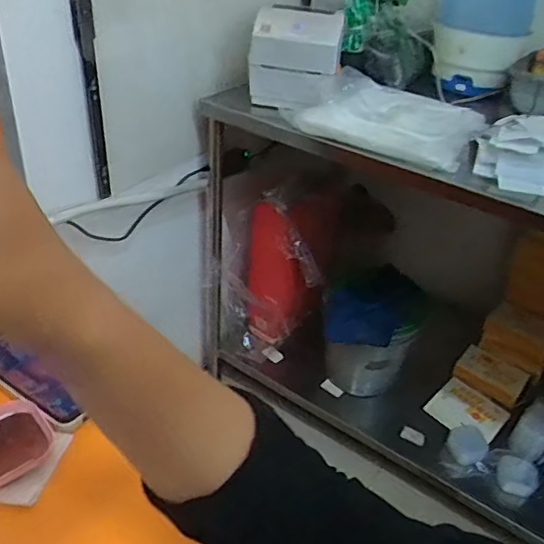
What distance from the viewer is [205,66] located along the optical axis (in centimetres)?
110.6

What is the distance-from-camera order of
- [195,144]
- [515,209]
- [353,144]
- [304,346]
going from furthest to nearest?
[304,346]
[195,144]
[353,144]
[515,209]

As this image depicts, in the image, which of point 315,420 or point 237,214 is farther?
point 315,420

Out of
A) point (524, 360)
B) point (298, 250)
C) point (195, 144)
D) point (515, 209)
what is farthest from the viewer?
point (524, 360)

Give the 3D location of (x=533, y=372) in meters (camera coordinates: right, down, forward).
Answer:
(0.853, 0.328, 1.778)

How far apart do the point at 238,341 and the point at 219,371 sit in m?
0.126

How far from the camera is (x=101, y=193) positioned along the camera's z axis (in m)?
1.059

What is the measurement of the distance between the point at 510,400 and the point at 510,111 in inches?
43.02

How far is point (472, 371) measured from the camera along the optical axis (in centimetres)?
164.7

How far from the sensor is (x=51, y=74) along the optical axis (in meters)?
0.900

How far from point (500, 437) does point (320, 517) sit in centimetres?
115.5

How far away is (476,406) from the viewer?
161.0 centimetres

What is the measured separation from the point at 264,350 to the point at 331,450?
37.4 centimetres

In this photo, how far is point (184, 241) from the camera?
1428 millimetres

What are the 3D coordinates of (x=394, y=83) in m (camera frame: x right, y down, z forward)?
(0.293, -0.451, 1.306)

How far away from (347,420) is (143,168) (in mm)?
878

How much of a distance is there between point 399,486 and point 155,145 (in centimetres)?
115.3

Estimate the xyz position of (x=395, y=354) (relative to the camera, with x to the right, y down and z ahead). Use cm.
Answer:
(33.2, 22.2, 145.9)

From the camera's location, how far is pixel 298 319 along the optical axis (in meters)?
1.507

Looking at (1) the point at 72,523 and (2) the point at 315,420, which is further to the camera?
(2) the point at 315,420

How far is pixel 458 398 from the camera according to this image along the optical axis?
1599 millimetres

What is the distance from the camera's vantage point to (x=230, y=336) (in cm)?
158.7

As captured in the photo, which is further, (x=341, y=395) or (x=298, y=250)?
(x=341, y=395)
